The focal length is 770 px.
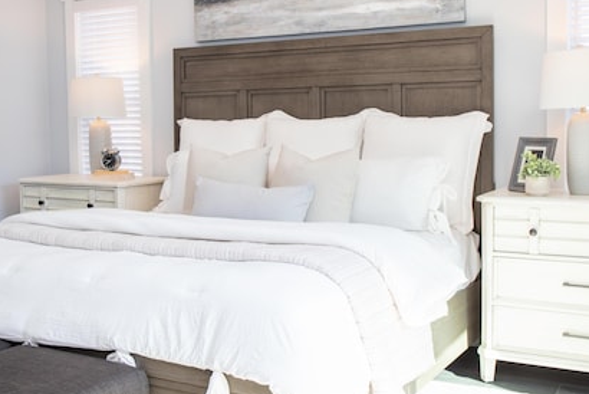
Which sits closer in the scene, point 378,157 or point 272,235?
point 272,235

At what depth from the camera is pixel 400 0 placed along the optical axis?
168 inches

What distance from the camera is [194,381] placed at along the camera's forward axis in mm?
2387

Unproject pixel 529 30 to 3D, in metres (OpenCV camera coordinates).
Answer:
(1.21, -0.85, 3.98)

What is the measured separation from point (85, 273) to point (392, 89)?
2.24m

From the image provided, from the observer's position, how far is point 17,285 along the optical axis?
2.71 metres

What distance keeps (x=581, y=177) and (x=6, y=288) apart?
2475mm

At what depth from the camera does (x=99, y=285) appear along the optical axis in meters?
2.58

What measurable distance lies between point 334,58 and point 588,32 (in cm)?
137

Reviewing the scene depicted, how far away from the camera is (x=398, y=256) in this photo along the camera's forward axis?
2969 mm

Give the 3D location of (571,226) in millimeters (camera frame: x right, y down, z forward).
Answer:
(1190, 126, 3349)

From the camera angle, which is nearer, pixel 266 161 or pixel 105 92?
pixel 266 161

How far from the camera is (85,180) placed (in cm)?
488

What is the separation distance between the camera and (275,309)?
89.0 inches

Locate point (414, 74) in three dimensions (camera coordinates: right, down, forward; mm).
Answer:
(655, -671, 4223)

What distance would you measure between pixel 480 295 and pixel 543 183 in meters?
0.70

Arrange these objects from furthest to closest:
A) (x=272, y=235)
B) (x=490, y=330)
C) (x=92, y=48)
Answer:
(x=92, y=48), (x=490, y=330), (x=272, y=235)

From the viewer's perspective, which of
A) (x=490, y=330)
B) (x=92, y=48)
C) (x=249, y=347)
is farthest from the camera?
(x=92, y=48)

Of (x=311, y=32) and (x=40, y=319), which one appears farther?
(x=311, y=32)

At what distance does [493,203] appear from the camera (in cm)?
350

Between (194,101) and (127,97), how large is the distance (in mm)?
636

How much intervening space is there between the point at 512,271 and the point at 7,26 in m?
3.78

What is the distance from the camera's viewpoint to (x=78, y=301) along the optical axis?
2557 mm
